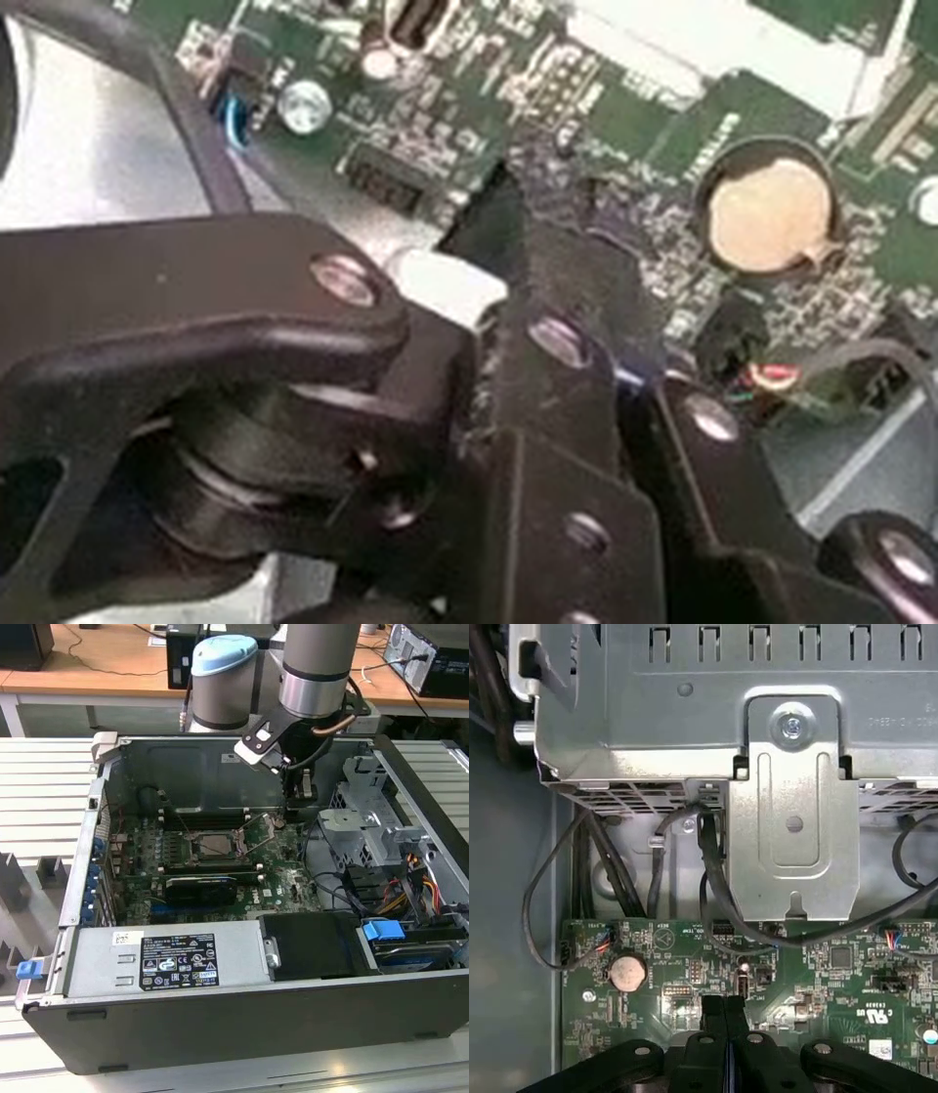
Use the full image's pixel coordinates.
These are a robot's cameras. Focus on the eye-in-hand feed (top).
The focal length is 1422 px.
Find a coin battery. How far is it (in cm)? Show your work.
Position in the image: (769, 201)
Opposite edges: (697, 208), (839, 208)
Size in the image = 839 - 697 = 142 px
Physical size ≈ 2.2 cm
Depth = focal length × physical size / size in the image = 1422 × 2.2 / 142 = 22.0 cm
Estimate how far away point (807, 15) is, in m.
0.21
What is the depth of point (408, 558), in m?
0.10
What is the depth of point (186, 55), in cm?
21.1
